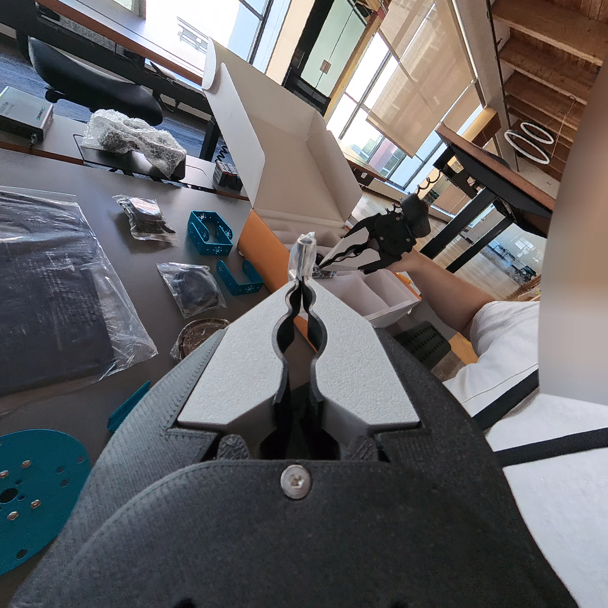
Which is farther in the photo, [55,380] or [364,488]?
[55,380]

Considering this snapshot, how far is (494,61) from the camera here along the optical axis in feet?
15.406

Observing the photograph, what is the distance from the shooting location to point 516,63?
15.309 feet

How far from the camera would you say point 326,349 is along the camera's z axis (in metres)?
0.087

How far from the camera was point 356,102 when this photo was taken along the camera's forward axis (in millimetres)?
4391

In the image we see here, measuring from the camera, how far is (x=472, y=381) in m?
0.345

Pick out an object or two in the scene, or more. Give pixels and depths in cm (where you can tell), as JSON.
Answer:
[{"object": "large bag", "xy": [56, 289], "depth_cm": 27.4}, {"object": "open orange box", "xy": [263, 250], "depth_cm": 45.7}, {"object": "blue disc", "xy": [36, 487], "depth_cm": 17.1}, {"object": "clear plastic bag", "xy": [302, 255]}]

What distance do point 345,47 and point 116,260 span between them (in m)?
4.489

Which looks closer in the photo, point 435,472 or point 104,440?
point 435,472

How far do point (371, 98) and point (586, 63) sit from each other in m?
3.352

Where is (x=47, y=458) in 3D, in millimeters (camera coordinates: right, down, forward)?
(-182, 110, 181)

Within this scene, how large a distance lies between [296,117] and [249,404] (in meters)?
0.817

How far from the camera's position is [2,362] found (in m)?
0.213

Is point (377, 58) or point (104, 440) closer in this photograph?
point (104, 440)

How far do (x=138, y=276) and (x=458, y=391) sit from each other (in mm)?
460

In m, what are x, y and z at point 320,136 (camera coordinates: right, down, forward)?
(0.046, -0.470, 0.716)

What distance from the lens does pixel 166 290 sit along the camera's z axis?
1.144 ft

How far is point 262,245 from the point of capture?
17.93 inches
